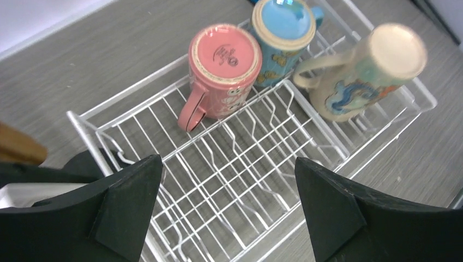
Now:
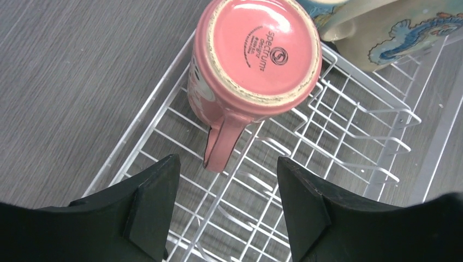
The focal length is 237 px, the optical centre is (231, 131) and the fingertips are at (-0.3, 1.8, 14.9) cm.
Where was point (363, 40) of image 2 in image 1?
[323, 91]
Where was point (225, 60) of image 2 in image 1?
[202, 55]
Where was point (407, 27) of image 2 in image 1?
[343, 85]
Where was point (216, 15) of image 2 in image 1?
[202, 35]
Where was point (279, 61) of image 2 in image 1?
[232, 64]
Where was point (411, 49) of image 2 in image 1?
[351, 106]
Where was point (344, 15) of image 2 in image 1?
[304, 65]
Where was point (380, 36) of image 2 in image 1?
[330, 90]
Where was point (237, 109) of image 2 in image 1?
[202, 83]
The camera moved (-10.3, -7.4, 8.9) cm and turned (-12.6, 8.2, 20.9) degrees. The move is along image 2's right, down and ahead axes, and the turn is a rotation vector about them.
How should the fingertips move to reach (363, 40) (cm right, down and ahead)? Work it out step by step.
Same point in image 1: (323, 91)
Lens distortion: small
With the camera's turn undone = (323, 91) rotated by (12.6, -8.2, -20.9) degrees = (262, 12)
Disparity in x = 262 - 363 = -101 px
Pixels from centre = 262 - 231 = 31 px
Depth = (focal length · move right - pixels from centre · move ahead) / disparity = (237 · (-10.3) - 31 · 8.9) / (-101) = (-2441.1 - 275.9) / (-101) = -2717 / (-101) = 26.9 cm
Right of the camera ≈ 15.2 cm
Down from the camera ≈ -10.5 cm
Offset = (right, down, depth) - fingertips = (15.2, -10.5, 26.9) - (-0.3, 1.8, 14.9) = (15.5, -12.3, 12.0) cm
Between the fingers? no
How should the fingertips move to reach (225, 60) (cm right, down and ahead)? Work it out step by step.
Same point in image 1: (202, 55)
Lens distortion: small
With the camera's turn undone = (202, 55) rotated by (12.6, -8.2, -20.9) degrees = (123, 14)
Disparity in x = 123 - 225 = -102 px
Pixels from centre = 123 - 231 = -108 px
Depth = (focal length · move right - pixels from centre · move ahead) / disparity = (237 · (-10.3) - (-108) · 8.9) / (-102) = (-2441.1 - (-961.2)) / (-102) = -1479.9 / (-102) = 14.5 cm
Right of the camera = (x - centre x) · depth / focal length = (225 - 231) · 14.5 / 237 = -0.4 cm
Down from the camera = (y - centre y) · depth / focal length = (60 - 131) · 14.5 / 237 = -4.3 cm
Offset = (right, down, depth) - fingertips = (-0.4, -4.3, 14.5) - (-0.3, 1.8, 14.9) = (-0.1, -6.1, -0.4) cm
Between the fingers? no
